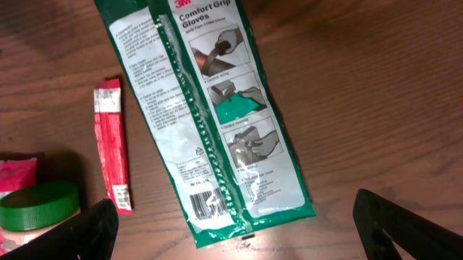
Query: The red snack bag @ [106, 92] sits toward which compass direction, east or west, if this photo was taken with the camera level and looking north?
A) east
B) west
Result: B
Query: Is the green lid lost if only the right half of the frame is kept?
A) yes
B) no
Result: A
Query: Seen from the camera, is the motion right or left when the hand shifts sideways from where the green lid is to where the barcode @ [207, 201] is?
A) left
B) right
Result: B
